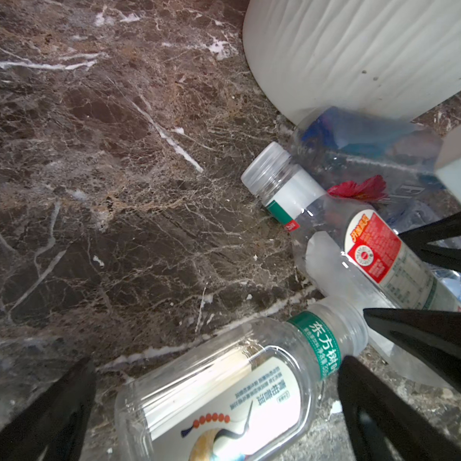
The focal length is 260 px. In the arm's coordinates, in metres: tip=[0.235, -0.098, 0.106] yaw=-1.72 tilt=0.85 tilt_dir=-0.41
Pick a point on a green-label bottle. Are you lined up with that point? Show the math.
Green-label bottle: at (232, 390)
Going straight down, the gripper lands at: (172, 348)
Error right in the image ≈ 0.021 m
Error up in the image ≈ -0.015 m
Image right, in the arm's axes = (cos(yaw), sin(yaw)) = (cos(-1.72), sin(-1.72)) = (-0.149, -0.989)
Image up, in the arm's axes = (-sin(yaw), cos(yaw)) = (0.989, -0.149)
Move = error right × image right + error up × image up = 0.021 × (-0.149, -0.989) + (-0.015) × (0.989, -0.149) = (-0.018, -0.019) m
Target = tip + move = (0.235, -0.098) + (-0.018, -0.019) = (0.217, -0.117) m
Distance to move = √((-0.018)² + (-0.019)²) = 0.026 m
Lined up (within 0.02 m)? 0.026 ≥ 0.02, so no
